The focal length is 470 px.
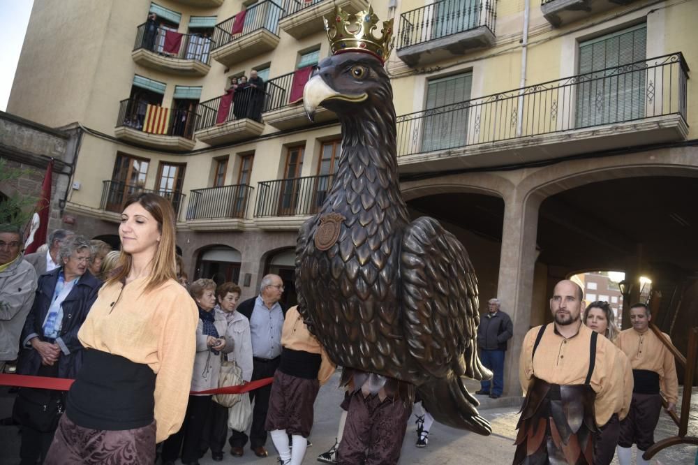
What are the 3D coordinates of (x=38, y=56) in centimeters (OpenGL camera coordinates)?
(-1120, 635, -1681)

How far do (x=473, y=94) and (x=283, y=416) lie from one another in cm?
787

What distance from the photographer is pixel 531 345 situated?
9.21 feet

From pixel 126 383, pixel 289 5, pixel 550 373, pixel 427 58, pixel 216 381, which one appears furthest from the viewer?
pixel 289 5

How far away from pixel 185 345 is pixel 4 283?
85.6 inches

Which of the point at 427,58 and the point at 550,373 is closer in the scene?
the point at 550,373

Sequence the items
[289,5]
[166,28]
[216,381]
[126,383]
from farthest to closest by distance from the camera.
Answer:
[166,28] → [289,5] → [216,381] → [126,383]

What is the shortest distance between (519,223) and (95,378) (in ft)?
25.4

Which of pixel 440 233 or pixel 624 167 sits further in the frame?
pixel 624 167

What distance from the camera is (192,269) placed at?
46.1 feet

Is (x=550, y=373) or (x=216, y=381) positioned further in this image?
(x=216, y=381)

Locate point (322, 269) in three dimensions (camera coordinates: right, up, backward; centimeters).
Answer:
(-11, -16, -201)

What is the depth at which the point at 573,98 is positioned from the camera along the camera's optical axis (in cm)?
806

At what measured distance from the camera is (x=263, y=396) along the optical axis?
415 cm

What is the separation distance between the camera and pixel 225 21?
14.7m

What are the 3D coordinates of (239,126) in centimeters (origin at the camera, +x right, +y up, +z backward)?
(-302, 293, -1284)

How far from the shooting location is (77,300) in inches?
125

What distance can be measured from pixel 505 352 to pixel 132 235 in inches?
288

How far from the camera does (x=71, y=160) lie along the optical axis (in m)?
13.8

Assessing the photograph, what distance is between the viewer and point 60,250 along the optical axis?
3295 mm

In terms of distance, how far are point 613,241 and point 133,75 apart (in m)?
15.3

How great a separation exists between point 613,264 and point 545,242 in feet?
9.74

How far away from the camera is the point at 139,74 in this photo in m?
15.2
